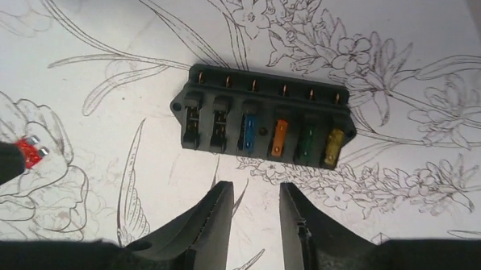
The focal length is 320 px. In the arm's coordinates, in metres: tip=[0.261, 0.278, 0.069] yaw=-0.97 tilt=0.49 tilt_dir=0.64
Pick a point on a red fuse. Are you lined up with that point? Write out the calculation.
Red fuse: at (33, 155)
Where the gripper would land: (252, 159)
Offset right in the picture ≈ -0.153 m
Offset up in the picture ≈ -0.011 m
Picture right, in the arm's axes = (cos(yaw), sin(yaw)) = (cos(-0.97), sin(-0.97)) = (0.565, -0.825)
Picture up, in the arm's axes = (-sin(yaw), cos(yaw)) = (0.825, 0.565)
Move = offset right × picture right + offset up × picture up = -0.153 × (0.565, -0.825) + (-0.011) × (0.825, 0.565) = (-0.096, 0.120) m
New position = tip + move = (0.261, 0.278) + (-0.096, 0.120) = (0.165, 0.398) m
Length of the move = √((-0.096)² + 0.120²) = 0.154 m
Lined up (within 0.02 m)? 0.154 ≥ 0.02, so no
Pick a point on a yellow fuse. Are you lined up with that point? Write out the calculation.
Yellow fuse: at (336, 139)
Where the gripper would land: (252, 159)
Offset right in the picture ≈ 0.045 m
Offset up in the picture ≈ 0.014 m
Picture right, in the arm's axes = (cos(yaw), sin(yaw)) = (cos(-0.97), sin(-0.97)) = (0.565, -0.825)
Picture up, in the arm's axes = (-sin(yaw), cos(yaw)) = (0.825, 0.565)
Move = offset right × picture right + offset up × picture up = 0.045 × (0.565, -0.825) + 0.014 × (0.825, 0.565) = (0.037, -0.029) m
New position = tip + move = (0.261, 0.278) + (0.037, -0.029) = (0.298, 0.249) m
Length of the move = √(0.037² + (-0.029)²) = 0.047 m
Lined up (within 0.02 m)? 0.047 ≥ 0.02, so no
